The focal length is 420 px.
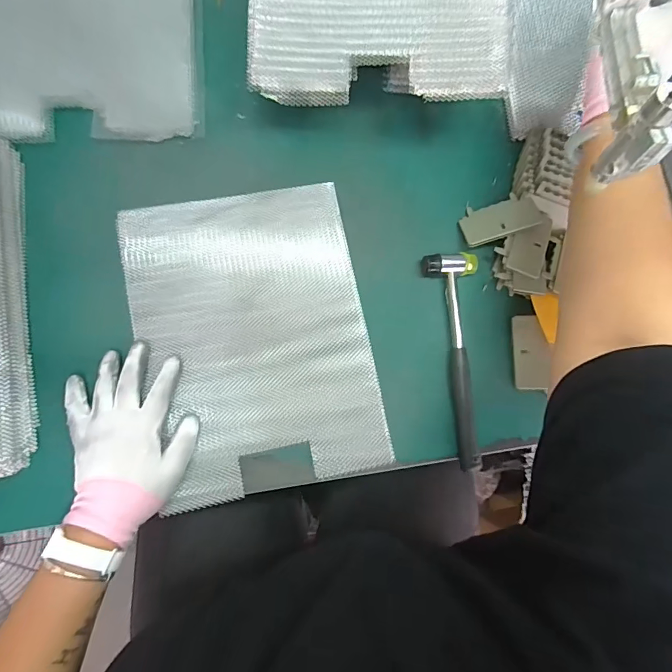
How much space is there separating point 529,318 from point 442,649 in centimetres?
36.9

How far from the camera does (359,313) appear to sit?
1.559ft

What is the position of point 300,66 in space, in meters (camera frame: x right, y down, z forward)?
(-0.035, -0.270, 0.419)

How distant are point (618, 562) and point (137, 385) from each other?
1.333 feet

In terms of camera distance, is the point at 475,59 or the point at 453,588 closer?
the point at 453,588

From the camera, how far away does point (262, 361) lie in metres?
0.469

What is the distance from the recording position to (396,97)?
0.526 meters

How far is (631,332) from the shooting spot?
0.309 meters

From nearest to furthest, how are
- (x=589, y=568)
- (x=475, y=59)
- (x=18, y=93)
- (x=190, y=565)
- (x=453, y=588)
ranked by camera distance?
1. (x=589, y=568)
2. (x=453, y=588)
3. (x=475, y=59)
4. (x=18, y=93)
5. (x=190, y=565)

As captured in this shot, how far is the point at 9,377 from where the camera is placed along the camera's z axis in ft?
1.327

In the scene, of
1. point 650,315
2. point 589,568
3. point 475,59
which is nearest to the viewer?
point 589,568

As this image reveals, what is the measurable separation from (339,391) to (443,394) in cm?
11.7

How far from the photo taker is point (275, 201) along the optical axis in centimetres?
48.7

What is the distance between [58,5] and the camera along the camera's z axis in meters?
0.480

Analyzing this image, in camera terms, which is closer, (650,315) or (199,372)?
(650,315)

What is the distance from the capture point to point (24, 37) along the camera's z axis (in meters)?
0.463

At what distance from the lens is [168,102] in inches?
19.13

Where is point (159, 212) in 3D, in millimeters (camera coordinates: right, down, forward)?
(-194, -135, 459)

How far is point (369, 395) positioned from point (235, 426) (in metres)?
0.149

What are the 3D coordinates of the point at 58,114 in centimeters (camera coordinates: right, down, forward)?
(-30.7, -24.5, 46.3)

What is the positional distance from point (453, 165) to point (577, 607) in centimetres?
46.9

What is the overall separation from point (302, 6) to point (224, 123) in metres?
0.148

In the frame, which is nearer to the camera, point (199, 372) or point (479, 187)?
point (199, 372)
